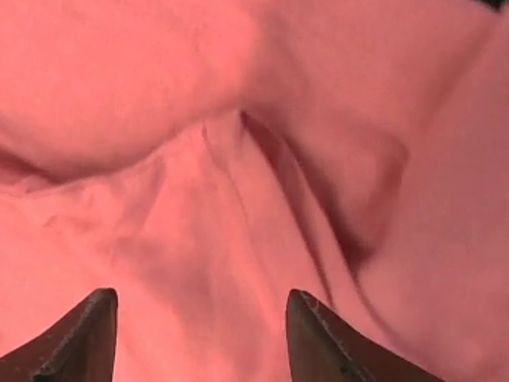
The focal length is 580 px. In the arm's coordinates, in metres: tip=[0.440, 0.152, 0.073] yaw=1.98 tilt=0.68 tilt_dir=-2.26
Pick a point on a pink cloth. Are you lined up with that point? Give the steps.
Pink cloth: at (25, 87)
Spot straight below the gripper: (254, 242)
Offset right in the picture ≈ -0.093 m
Offset up in the picture ≈ 0.050 m
Picture right, in the arm's axes = (cos(yaw), sin(yaw)) = (cos(1.98), sin(1.98)) = (-0.398, 0.917)
Picture up, in the arm's axes = (-sin(yaw), cos(yaw)) = (-0.917, -0.398)
Move = offset right · picture right + offset up · picture up = -0.093 · (-0.398, 0.917) + 0.050 · (-0.917, -0.398) = (-0.009, -0.105) m
New position = tip + move = (0.440, 0.152) + (-0.009, -0.105) = (0.431, 0.047) m
Distance to move = √((-0.009)² + (-0.105)²) = 0.105 m
Lined up (within 0.02 m)? 0.105 ≥ 0.02, so no
